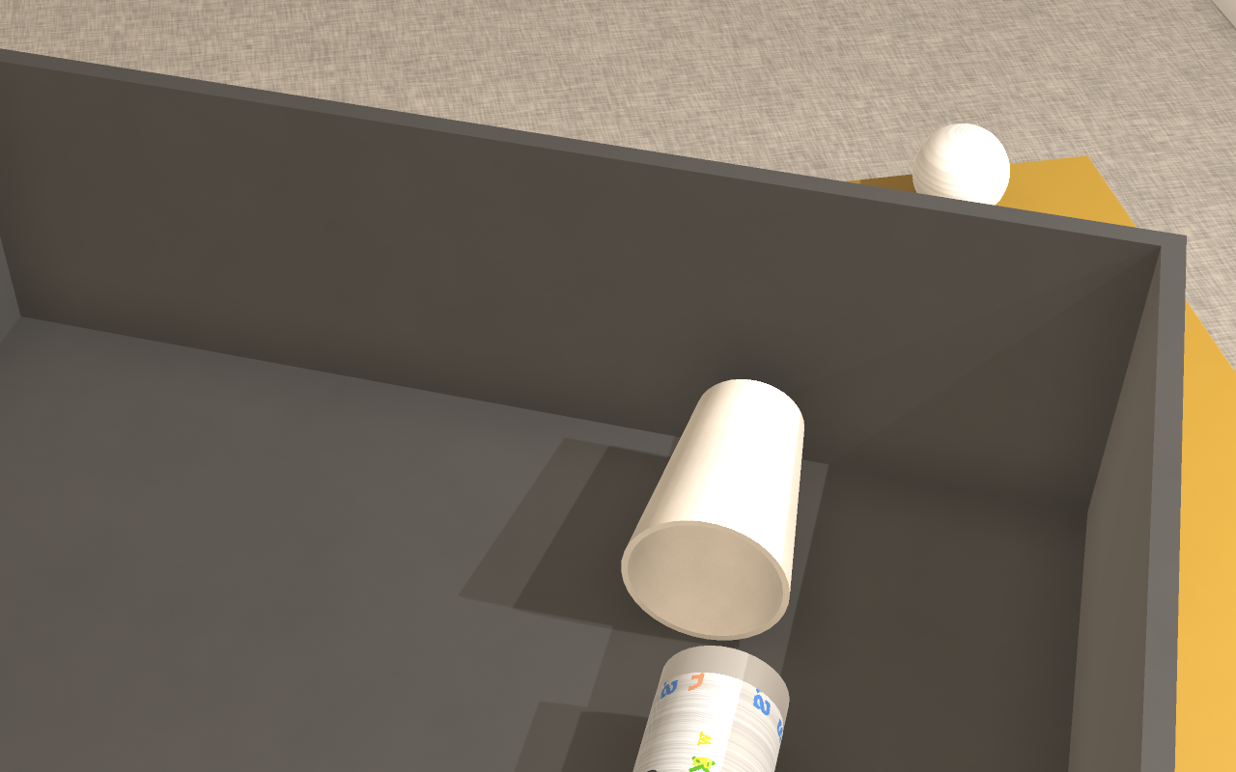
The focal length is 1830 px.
spatial distance the ball at <962, 165> to the cup at <730, 493>: 0.334 meters
the surface at <613, 617> camera depth: 0.854 meters
more distant of the cup at <730, 493> / the ball at <962, 165>: the ball
the surface at <204, 437> behind the surface at <154, 770> (depth): 0.153 meters
farther from viewpoint the surface at <623, 606> vs the surface at <1033, 172>: the surface at <1033, 172>
the surface at <154, 770> ↔ the surface at <204, 437> distance: 0.207 meters
